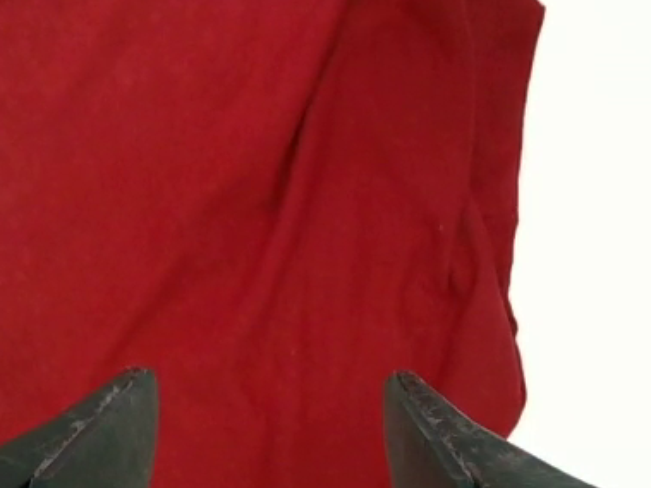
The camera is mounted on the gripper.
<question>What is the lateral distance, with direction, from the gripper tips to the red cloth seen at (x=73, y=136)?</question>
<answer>Left 10.8 cm.</answer>
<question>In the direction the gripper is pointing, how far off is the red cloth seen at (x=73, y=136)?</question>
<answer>Approx. 20.5 cm.</answer>
